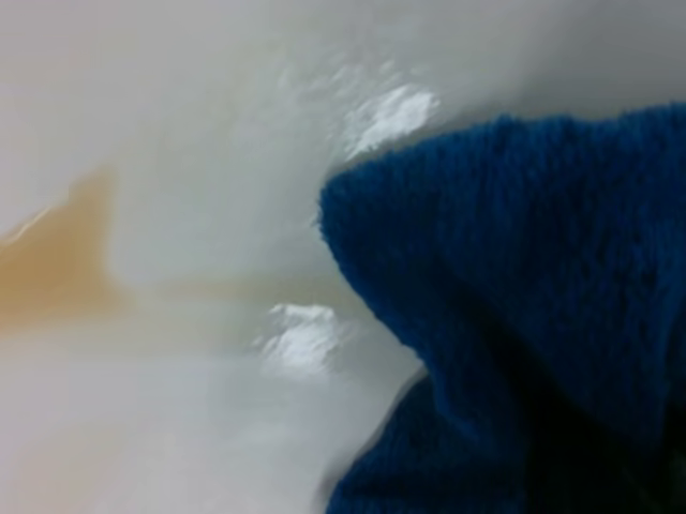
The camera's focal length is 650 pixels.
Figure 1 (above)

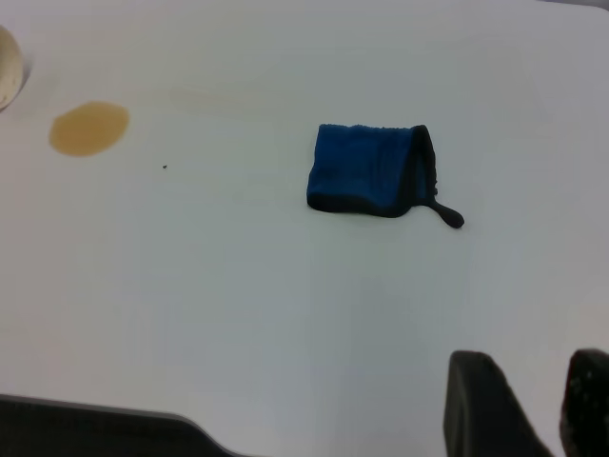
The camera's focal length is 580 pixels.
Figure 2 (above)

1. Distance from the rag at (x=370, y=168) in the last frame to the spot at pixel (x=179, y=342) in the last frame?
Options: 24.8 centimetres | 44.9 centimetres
24.8 centimetres
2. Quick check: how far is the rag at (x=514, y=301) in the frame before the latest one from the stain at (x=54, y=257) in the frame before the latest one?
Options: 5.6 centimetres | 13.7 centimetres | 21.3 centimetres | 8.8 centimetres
8.8 centimetres
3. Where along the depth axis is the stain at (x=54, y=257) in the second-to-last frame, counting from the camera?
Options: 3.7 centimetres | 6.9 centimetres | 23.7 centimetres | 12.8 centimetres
12.8 centimetres
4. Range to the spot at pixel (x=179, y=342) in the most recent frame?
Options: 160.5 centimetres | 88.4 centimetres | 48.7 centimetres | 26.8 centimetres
48.7 centimetres
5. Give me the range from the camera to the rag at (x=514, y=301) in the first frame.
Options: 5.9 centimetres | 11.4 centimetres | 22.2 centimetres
11.4 centimetres
